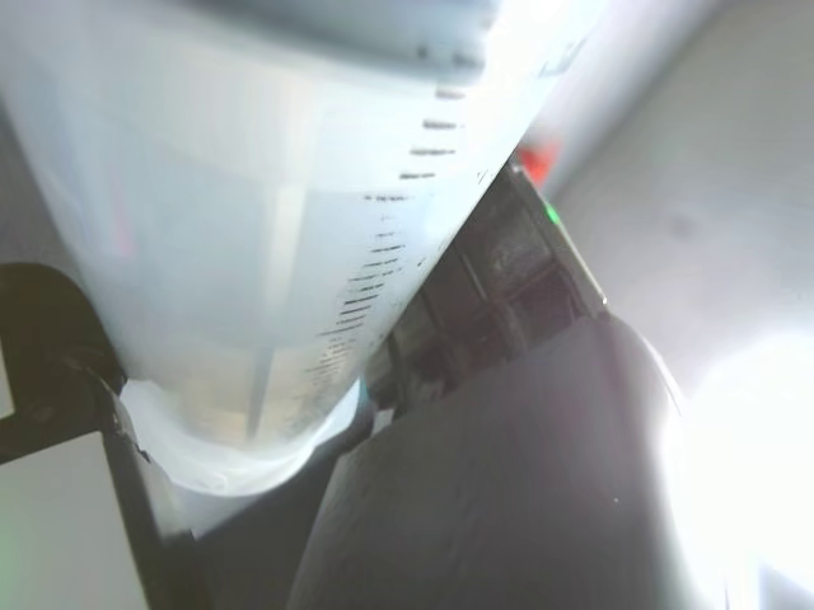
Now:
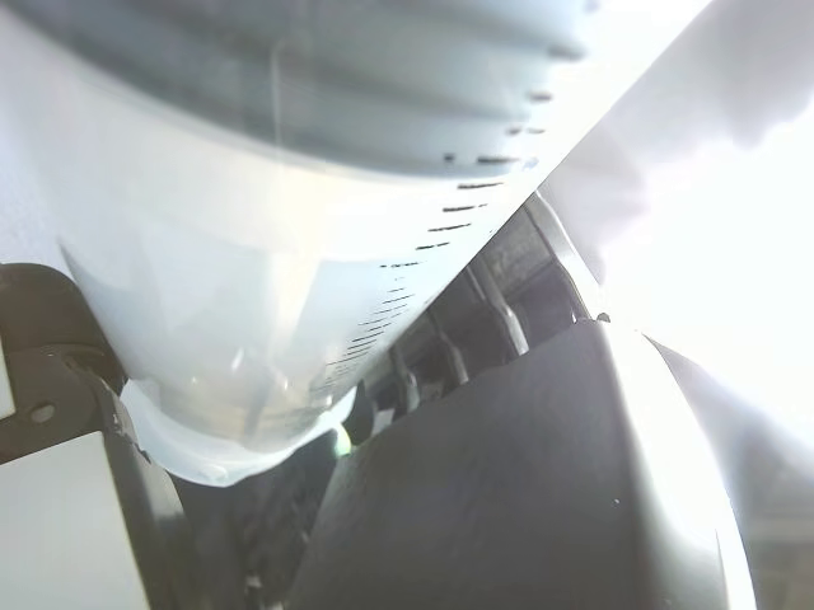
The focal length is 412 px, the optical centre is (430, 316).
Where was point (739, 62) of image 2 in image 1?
[791, 294]
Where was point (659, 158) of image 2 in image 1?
[718, 358]
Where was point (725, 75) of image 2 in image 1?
[779, 302]
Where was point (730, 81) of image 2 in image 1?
[783, 307]
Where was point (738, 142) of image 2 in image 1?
[790, 355]
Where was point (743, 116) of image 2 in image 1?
[794, 335]
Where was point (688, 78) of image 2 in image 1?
[746, 300]
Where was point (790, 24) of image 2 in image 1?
out of view
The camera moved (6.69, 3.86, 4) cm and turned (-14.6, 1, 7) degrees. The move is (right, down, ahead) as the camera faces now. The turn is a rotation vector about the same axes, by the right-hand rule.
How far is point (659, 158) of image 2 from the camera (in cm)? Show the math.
In image 1: (718, 358)
Lens distortion: small
Corrected for the turn = (718, 358) rotated by (14.6, -1, -7) degrees = (709, 217)
Parallax in y = 217 − 158 = 59 px
Pixels from centre = 217 − 316 = -99 px
Depth = (focal length × move down − pixels from centre × move ahead) / parallax = (412 × 3.86 − (-99) × 4) / 59 = (1590.32 − (-396)) / 59 = 1986.32 / 59 = 33.7 cm
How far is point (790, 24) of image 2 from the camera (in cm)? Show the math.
In image 1: out of view, so can't triangulate
Depth ≈ 25.9 cm
